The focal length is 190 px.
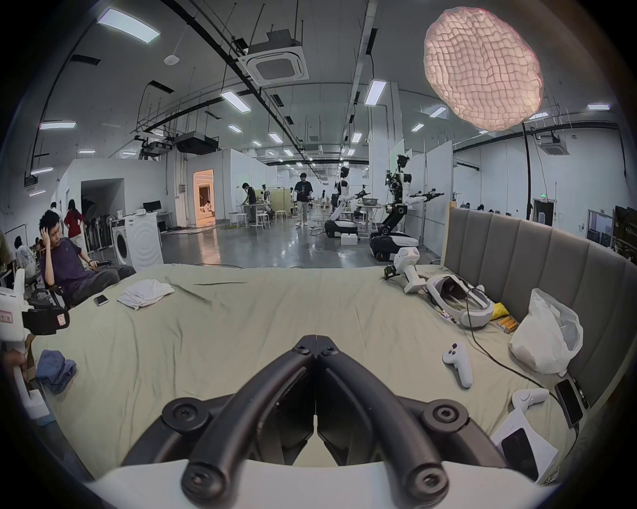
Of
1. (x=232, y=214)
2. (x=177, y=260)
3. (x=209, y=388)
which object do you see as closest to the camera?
(x=209, y=388)

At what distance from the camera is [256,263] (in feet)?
8.57

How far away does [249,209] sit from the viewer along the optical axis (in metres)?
6.05

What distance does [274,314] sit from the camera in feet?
1.91

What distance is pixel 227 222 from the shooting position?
6.39 meters

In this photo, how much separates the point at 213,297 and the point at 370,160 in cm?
589.2

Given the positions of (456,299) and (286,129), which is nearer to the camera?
(456,299)

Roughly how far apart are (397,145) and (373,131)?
91.14 inches

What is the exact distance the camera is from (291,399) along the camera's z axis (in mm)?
64

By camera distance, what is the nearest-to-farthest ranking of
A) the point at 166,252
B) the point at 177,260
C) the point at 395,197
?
the point at 395,197 → the point at 177,260 → the point at 166,252

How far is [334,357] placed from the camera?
0.08m

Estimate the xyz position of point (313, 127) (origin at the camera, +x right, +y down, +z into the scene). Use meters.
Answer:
(-0.223, -5.165, 6.527)

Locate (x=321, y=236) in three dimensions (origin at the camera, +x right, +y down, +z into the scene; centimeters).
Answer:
(6.2, -42.2, 418.4)

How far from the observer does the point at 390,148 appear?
4918 mm

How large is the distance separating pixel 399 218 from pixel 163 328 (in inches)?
106.12

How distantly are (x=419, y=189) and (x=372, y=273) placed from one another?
9.930 feet

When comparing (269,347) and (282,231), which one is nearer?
(269,347)

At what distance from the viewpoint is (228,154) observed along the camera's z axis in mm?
5792

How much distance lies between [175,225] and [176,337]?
23.958 ft

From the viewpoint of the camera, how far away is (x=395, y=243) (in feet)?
7.82

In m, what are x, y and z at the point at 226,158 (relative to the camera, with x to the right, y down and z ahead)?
(-3.390, -3.567, 5.823)

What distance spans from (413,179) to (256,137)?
20.825ft

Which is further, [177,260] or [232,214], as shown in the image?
[232,214]
